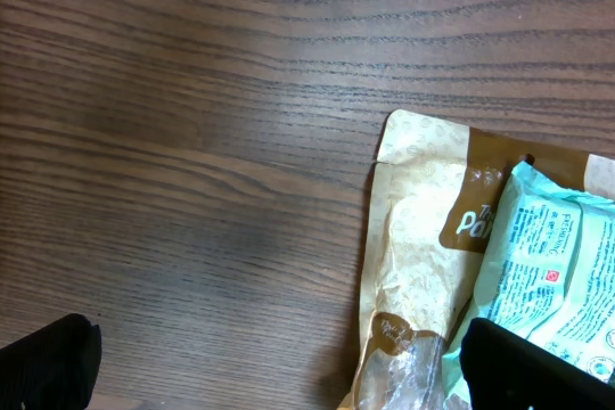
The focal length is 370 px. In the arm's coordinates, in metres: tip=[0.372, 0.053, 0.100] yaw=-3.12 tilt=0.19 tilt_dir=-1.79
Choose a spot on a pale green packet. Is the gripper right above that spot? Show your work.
Pale green packet: pixel (555, 285)
Where the gripper would land: (260, 215)
Offset right in the picture ≈ 0.140 m
Offset up in the picture ≈ -0.023 m
Picture right, in the arm's axes = (cos(yaw), sin(yaw)) = (cos(-3.12), sin(-3.12)) = (-1.000, -0.022)
Picture up, in the arm's axes = (-sin(yaw), cos(yaw)) = (0.022, -1.000)
Move = offset right × picture right + offset up × picture up = 0.140 × (-1.000, -0.022) + (-0.023) × (0.022, -1.000) = (-0.141, 0.020) m
Goal = tip + move = (0.372, 0.053) + (-0.141, 0.020) = (0.231, 0.073) m
Length of the move = √((-0.141)² + 0.020²) = 0.142 m
Lined up (within 0.02 m)? 0.142 ≥ 0.02, so no
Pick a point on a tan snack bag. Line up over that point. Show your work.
Tan snack bag: pixel (445, 163)
Where the gripper would land: (260, 215)
Offset right in the picture ≈ 0.094 m
Offset up in the picture ≈ 0.030 m
Picture right, in the arm's axes = (cos(yaw), sin(yaw)) = (cos(-3.12), sin(-3.12)) = (-1.000, -0.022)
Picture up, in the arm's axes = (-sin(yaw), cos(yaw)) = (0.022, -1.000)
Move = offset right × picture right + offset up × picture up = 0.094 × (-1.000, -0.022) + 0.030 × (0.022, -1.000) = (-0.093, -0.032) m
Goal = tip + move = (0.372, 0.053) + (-0.093, -0.032) = (0.279, 0.021) m
Length of the move = √((-0.093)² + (-0.032)²) = 0.098 m
Lined up before the move (within 0.02 m)? 0.098 ≥ 0.02, so no
